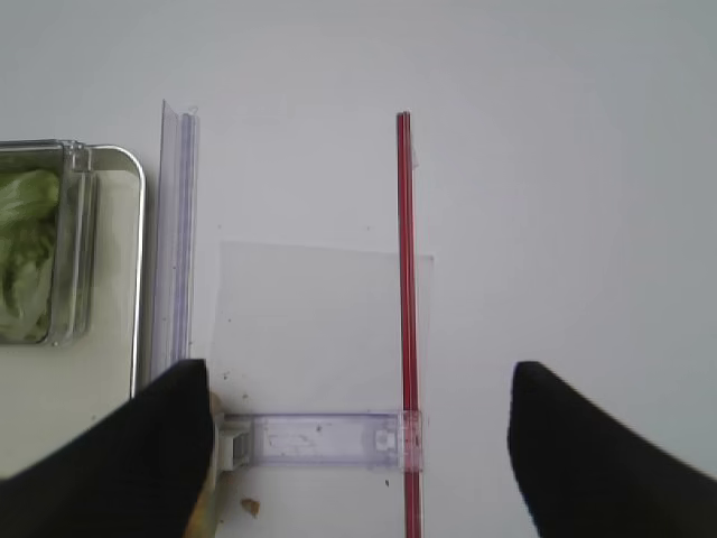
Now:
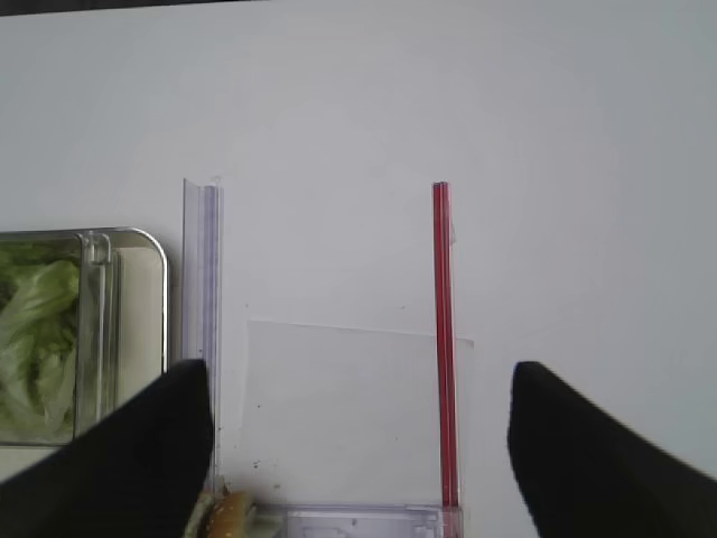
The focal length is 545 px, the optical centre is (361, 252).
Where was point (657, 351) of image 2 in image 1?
[601, 265]
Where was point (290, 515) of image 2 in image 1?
[258, 421]
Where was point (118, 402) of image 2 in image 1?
[91, 317]
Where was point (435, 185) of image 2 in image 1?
[398, 115]
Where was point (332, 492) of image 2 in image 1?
[298, 400]
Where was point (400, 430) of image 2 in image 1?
[364, 341]
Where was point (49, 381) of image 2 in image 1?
[25, 285]
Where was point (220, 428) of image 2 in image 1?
[191, 343]
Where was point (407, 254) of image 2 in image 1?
[373, 179]
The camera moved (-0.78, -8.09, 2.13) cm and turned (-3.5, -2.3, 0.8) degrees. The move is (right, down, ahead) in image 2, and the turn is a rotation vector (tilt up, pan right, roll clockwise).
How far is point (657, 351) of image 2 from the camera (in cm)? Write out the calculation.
Match in image 1: (601, 265)
Lens distortion: small
Corrected for the turn = (601, 265) rotated by (3.5, 2.3, -0.8) degrees = (628, 228)
Disparity in y = 228 - 351 = -123 px
Pixels from centre = 228 - 252 = -24 px
Depth = (focal length * move down - pixels from centre * move ahead) / disparity = (545 * (-8.09) - (-24) * 2.13) / (-123) = (-4409.05 - (-51.12)) / (-123) = -4357.93 / (-123) = 35.4 cm
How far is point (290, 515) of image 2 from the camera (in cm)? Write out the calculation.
Match in image 1: (258, 421)
Lens distortion: small
Corrected for the turn = (258, 421) rotated by (3.5, 2.3, -0.8) degrees = (284, 385)
Disparity in y = 385 - 515 = -130 px
Pixels from centre = 385 - 252 = 133 px
Depth = (focal length * move down - pixels from centre * move ahead) / disparity = (545 * (-8.09) - 133 * 2.13) / (-130) = (-4409.05 - 283.29) / (-130) = -4692.34 / (-130) = 36.1 cm
